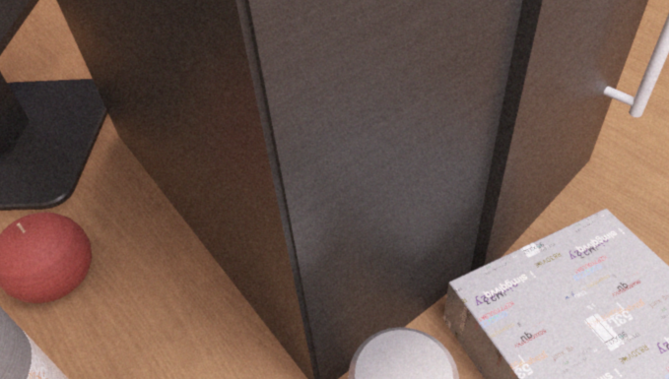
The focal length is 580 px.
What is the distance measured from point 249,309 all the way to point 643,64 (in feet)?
1.87

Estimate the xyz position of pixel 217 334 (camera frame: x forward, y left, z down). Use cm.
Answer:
(50.6, 10.2, 12.6)

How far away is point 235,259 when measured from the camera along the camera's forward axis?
468 millimetres

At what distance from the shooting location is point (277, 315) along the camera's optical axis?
0.44 metres

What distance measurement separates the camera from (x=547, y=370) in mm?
404

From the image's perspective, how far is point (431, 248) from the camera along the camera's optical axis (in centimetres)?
43.9

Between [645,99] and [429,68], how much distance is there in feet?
0.94

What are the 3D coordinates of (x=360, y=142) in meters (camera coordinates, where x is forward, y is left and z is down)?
(0.302, -0.013, -0.025)

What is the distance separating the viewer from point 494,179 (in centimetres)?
43.0

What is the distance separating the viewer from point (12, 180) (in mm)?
636

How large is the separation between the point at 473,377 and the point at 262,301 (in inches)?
7.09

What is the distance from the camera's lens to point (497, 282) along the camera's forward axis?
45.4cm

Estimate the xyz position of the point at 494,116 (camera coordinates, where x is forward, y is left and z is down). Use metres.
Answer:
(0.380, -0.106, -0.048)

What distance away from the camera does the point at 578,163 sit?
1.906 feet

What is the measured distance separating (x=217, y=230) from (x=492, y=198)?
221mm

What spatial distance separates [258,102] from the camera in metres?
0.24

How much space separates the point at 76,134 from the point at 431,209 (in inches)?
18.67
